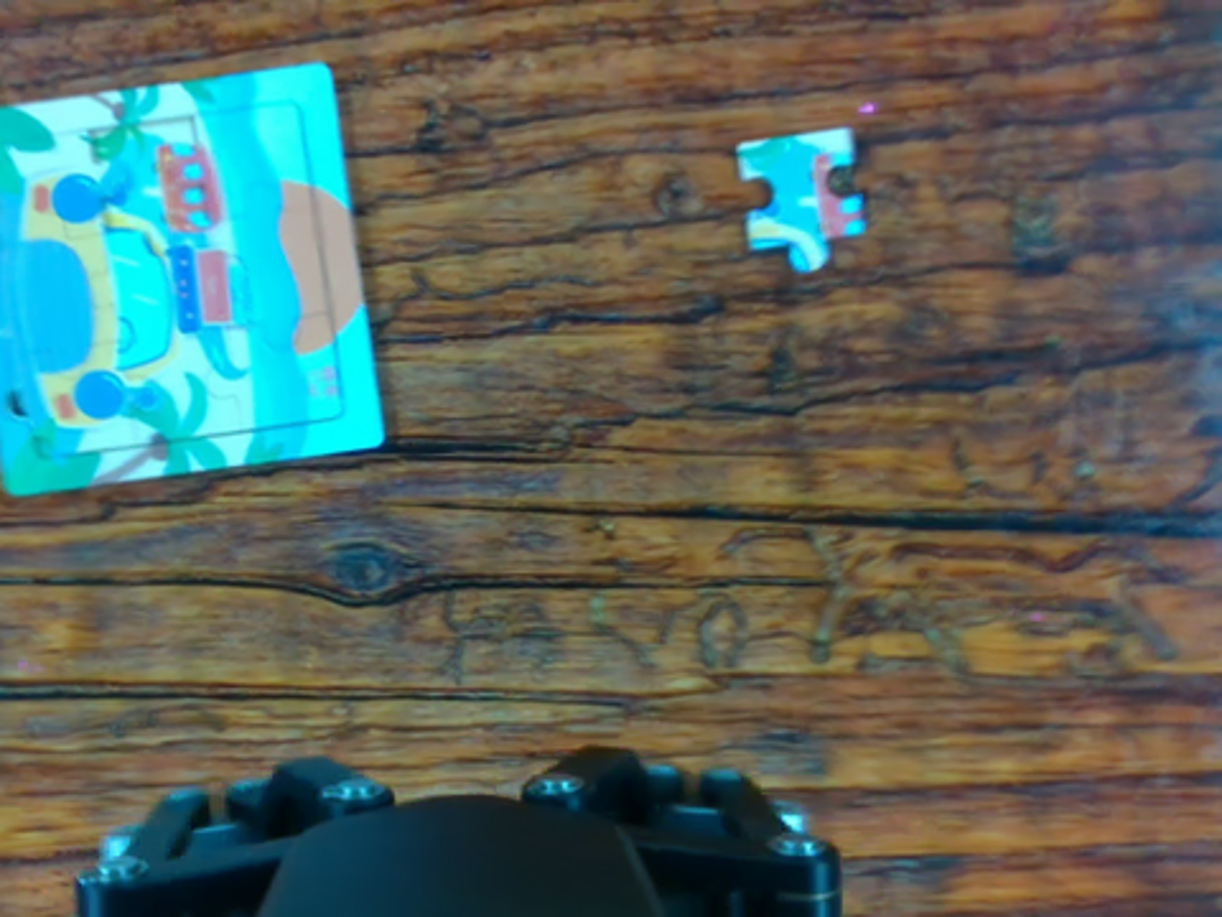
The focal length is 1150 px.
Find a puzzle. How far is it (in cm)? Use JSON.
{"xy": [808, 217], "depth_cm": 43.7}
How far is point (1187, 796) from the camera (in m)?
0.435
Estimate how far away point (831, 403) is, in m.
0.441
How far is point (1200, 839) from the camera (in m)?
0.435
